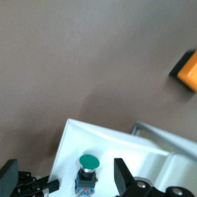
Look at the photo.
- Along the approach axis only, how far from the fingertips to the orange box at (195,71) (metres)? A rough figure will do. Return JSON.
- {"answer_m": 0.18}
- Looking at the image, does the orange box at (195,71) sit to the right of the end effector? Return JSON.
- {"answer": true}
